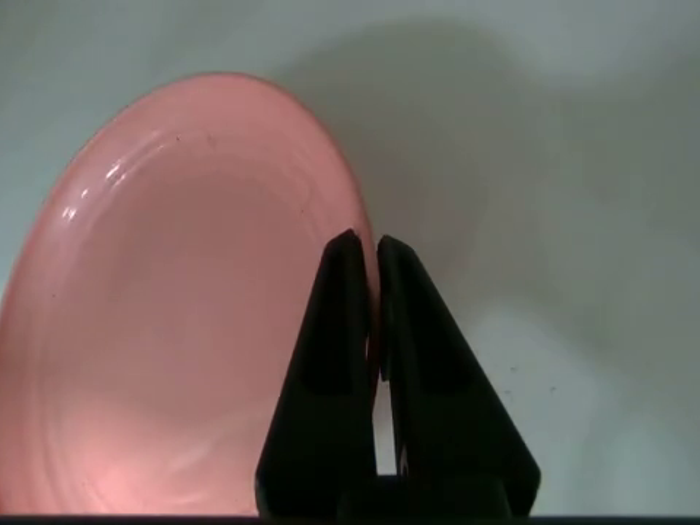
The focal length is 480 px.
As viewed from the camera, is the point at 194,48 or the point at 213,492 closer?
the point at 213,492

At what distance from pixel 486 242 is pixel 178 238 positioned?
0.104 m

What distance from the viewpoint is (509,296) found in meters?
0.135

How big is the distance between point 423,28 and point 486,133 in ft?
0.200

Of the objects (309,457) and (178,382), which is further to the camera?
(178,382)

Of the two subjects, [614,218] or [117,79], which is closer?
[614,218]

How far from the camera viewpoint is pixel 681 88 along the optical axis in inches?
5.76

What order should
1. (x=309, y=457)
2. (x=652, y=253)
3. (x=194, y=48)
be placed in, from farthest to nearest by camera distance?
1. (x=194, y=48)
2. (x=652, y=253)
3. (x=309, y=457)

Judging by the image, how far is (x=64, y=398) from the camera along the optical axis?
17.3 centimetres

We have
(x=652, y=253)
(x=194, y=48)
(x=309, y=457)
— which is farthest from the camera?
(x=194, y=48)

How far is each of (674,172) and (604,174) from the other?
0.018 m

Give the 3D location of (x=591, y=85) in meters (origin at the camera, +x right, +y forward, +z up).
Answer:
(0.079, 0.156, 0.058)

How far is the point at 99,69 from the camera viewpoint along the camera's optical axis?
0.248 meters

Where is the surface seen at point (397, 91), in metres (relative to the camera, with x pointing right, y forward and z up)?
(0.018, 0.179, 0.065)

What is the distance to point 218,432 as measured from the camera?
0.150 m

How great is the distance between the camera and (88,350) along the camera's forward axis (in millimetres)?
175

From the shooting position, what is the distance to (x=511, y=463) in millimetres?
67

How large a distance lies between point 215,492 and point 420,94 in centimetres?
15.4

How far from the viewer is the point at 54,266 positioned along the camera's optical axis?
18.3cm

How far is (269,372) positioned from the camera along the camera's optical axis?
0.475 ft

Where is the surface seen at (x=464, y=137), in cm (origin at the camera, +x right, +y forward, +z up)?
(3.9, 16.2, 4.3)

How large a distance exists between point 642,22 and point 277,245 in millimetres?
145

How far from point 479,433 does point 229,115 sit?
0.119 m
